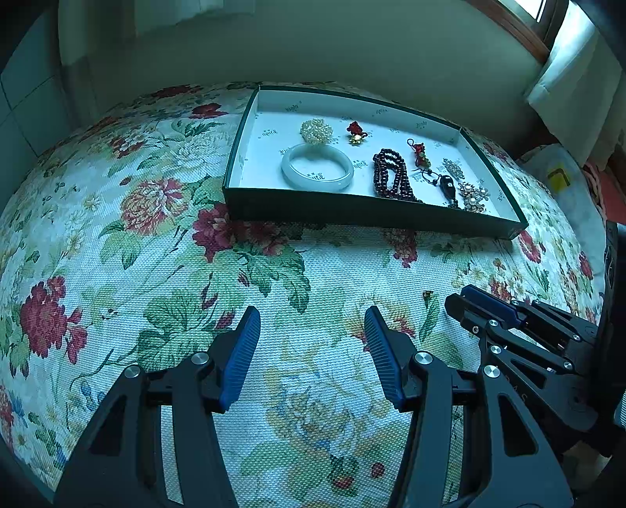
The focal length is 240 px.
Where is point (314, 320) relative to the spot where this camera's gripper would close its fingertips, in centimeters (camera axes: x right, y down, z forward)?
(0.2, 0.9, 2.1)

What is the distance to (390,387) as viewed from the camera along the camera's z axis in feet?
0.246

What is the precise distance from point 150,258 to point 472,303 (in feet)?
0.783

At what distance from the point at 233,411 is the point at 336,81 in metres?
0.582

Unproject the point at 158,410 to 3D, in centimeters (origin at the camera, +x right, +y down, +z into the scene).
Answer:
(-5.7, 5.9, 6.1)

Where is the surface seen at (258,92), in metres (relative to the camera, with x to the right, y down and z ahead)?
(-0.072, -0.213, 0.263)

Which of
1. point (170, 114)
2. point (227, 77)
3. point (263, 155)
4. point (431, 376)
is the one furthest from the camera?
point (227, 77)

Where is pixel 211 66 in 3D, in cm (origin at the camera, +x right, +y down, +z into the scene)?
(-21.4, -39.4, 36.2)

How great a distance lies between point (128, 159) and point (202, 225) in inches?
6.30

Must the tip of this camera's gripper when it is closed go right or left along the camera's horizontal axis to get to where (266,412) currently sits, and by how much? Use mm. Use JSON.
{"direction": "left", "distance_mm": 27}

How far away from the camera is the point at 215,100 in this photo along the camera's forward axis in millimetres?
332

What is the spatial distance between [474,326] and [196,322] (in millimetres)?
182

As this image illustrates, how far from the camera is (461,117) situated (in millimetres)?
509

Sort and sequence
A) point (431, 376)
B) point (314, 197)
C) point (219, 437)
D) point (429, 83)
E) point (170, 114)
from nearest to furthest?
point (431, 376)
point (219, 437)
point (314, 197)
point (170, 114)
point (429, 83)

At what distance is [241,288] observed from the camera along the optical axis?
6.09 inches

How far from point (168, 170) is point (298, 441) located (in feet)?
0.837

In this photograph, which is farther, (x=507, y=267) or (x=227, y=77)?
(x=227, y=77)

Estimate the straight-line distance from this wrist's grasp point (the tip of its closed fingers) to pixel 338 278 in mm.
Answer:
47

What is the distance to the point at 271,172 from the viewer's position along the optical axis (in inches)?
8.50

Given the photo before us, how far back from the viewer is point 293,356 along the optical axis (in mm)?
137

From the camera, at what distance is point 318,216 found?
0.184 metres

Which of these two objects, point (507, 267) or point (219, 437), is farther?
point (507, 267)

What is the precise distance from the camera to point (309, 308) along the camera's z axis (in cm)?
15.5

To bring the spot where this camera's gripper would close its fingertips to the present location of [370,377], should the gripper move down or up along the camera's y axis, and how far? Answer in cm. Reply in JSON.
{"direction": "down", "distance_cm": 4.5}

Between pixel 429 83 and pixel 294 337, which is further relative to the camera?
pixel 429 83

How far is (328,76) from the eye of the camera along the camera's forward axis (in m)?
0.424

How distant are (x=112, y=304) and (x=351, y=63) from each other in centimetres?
58.1
